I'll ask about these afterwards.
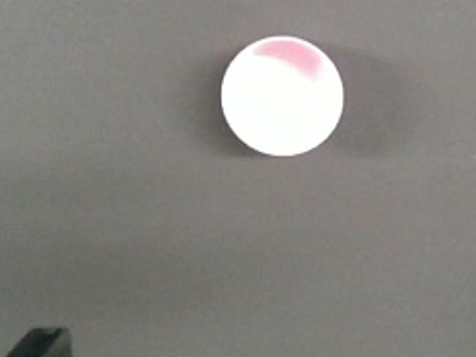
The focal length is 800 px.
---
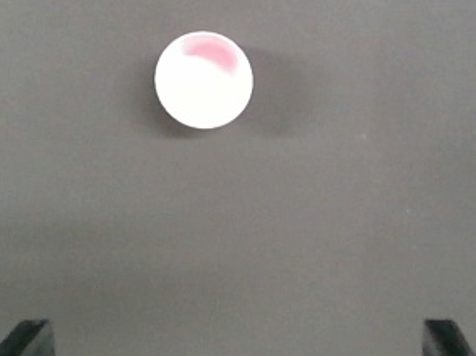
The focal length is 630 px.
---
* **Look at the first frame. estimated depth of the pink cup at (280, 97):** 51.4 cm
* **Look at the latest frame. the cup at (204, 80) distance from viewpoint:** 51.6 cm
